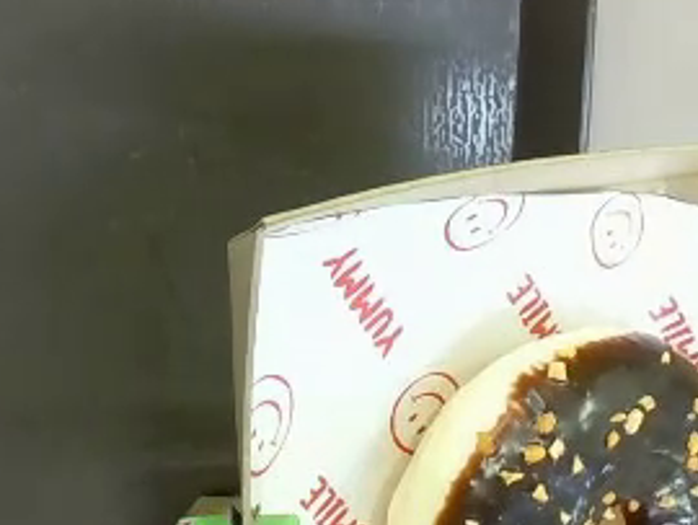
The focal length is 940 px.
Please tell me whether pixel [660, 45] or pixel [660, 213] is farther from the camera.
pixel [660, 45]
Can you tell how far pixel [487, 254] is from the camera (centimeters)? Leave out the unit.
14.7
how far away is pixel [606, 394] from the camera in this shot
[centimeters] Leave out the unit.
15.4
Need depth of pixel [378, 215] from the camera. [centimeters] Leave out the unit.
13.7
